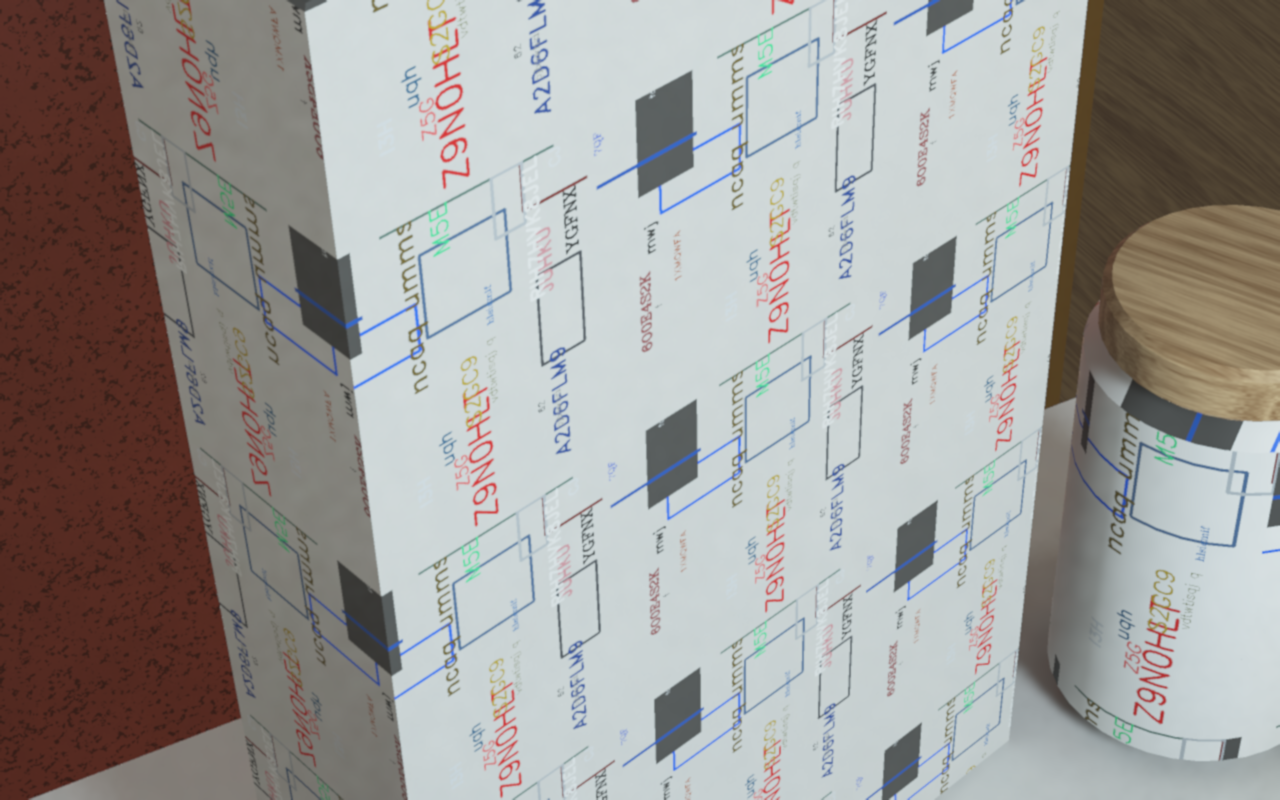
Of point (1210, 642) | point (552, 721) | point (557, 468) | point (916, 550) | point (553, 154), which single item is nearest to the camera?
point (553, 154)

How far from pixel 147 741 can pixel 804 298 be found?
0.561 metres

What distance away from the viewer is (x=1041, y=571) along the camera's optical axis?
2.245ft

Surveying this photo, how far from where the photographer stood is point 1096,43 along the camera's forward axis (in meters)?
1.504

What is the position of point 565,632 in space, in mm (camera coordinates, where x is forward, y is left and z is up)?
(472, 14, -44)

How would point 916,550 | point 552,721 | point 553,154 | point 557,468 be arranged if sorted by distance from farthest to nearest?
point 916,550 → point 552,721 → point 557,468 → point 553,154

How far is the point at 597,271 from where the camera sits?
1.398 feet

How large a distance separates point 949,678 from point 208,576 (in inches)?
16.14

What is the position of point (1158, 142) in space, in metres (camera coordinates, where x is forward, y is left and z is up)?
(2.440, -0.511, 0.254)

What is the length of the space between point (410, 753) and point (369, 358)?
0.093m

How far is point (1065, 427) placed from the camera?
0.730 m

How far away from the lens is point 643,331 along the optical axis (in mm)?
443

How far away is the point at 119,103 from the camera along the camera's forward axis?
0.793 meters

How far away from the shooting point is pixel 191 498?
0.904 metres

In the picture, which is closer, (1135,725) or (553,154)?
(553,154)

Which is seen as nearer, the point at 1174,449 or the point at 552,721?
the point at 552,721

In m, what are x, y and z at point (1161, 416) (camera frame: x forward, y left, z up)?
(0.562, -0.118, -0.004)

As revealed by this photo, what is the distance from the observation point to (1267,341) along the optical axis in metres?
0.554

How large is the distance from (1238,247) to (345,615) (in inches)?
9.77

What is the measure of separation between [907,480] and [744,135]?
0.124m

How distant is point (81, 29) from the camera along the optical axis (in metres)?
0.771

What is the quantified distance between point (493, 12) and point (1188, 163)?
2116mm

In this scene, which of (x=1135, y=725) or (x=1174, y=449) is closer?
(x=1174, y=449)
